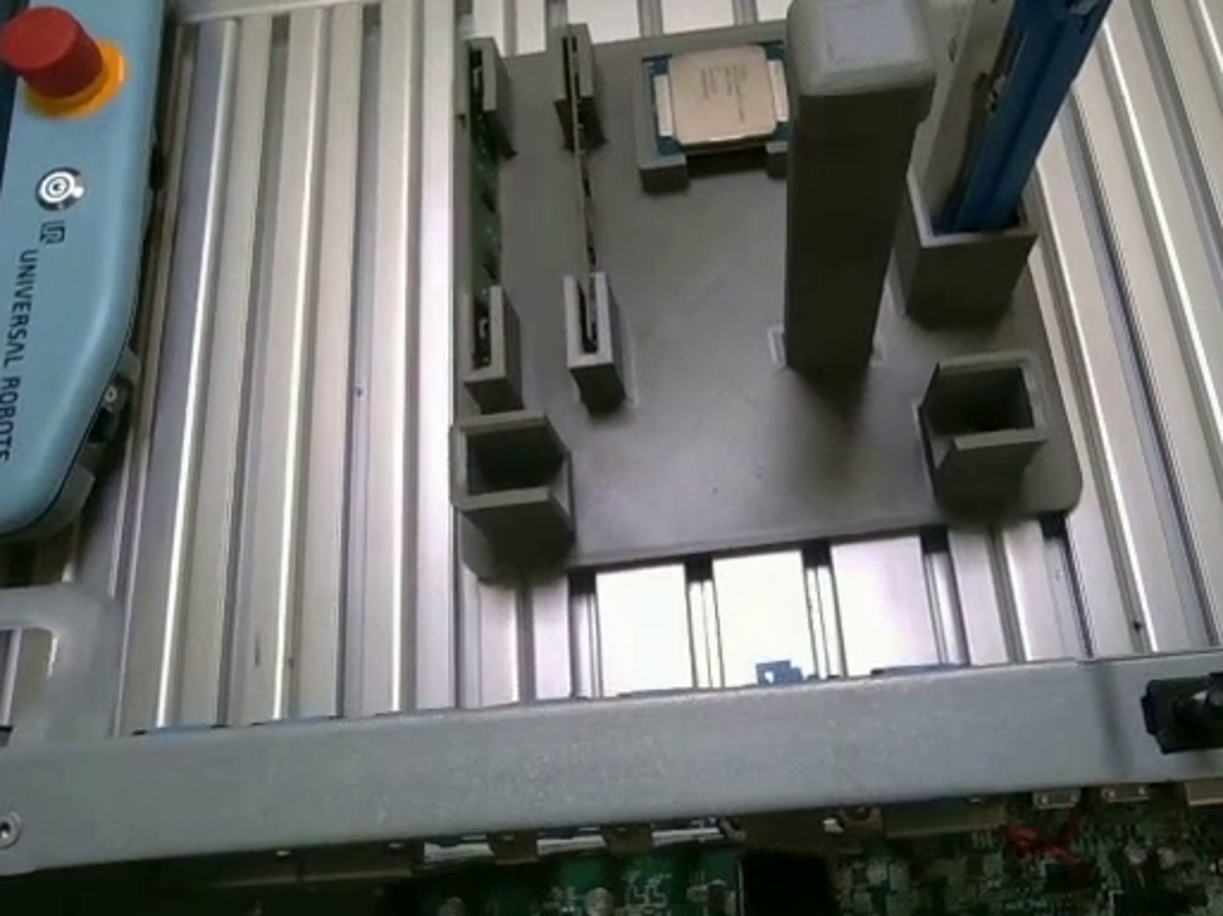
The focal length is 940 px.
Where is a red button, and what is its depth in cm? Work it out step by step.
Location: (46, 48)
Edge pixels: (24, 80), (79, 24)
Size in the image = √((79 - 24)² + (80 - 24)²) = 78 px
Physical size ≈ 2.8 cm
Depth = focal length · physical size / size in the image = 940 · 2.8 / 78 = 33.7 cm
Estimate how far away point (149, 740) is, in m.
0.130
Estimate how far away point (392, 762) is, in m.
0.127
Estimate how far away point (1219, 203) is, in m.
0.351
